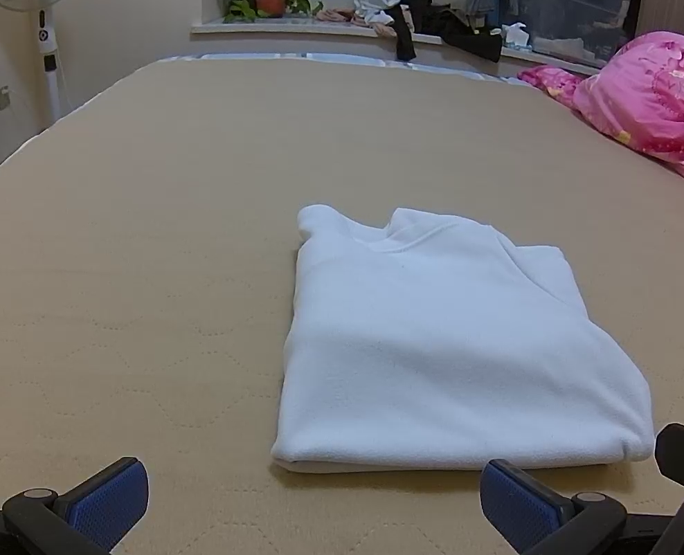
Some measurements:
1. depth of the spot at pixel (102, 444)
0.285 meters
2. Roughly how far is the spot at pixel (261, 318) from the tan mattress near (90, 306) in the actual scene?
0.151 meters
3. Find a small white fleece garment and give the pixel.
(450, 348)
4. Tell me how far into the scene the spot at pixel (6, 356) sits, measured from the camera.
0.339 meters
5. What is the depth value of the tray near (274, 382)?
No tray in this image
